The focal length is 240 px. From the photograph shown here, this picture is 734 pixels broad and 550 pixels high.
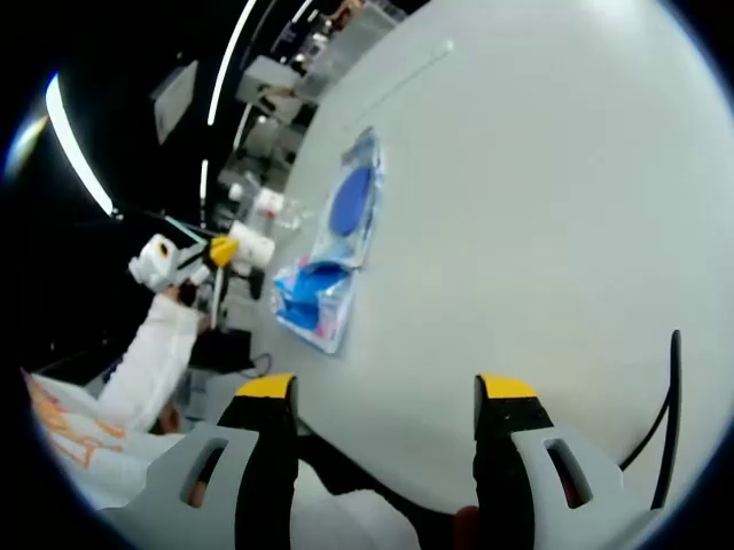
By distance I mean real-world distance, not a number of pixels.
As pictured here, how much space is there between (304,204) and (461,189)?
1.439ft

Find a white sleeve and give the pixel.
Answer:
[155,350]

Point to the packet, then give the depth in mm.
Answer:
[350,206], 315 mm

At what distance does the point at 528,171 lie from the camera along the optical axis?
5.66 inches

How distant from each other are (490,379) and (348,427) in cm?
19.8

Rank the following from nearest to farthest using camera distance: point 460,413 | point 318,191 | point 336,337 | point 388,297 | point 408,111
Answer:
point 460,413 → point 388,297 → point 336,337 → point 408,111 → point 318,191

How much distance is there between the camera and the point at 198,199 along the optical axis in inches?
144.38

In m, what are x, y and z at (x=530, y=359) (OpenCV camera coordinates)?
(0.089, 0.053, 0.116)

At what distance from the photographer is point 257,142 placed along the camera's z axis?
357.7 centimetres

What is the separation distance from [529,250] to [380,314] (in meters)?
0.147

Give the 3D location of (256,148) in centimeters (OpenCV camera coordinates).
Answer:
(-223.9, -221.5, 364.9)

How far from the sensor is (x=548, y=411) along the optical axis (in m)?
0.095

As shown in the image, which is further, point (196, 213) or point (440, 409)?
point (196, 213)

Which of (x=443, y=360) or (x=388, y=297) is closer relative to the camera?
(x=443, y=360)

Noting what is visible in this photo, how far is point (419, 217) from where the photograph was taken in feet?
0.740

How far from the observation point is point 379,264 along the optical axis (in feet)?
0.835

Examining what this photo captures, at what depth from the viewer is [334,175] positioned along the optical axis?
441 mm

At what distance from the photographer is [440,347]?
0.554 feet

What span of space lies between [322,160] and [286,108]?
3.095 meters
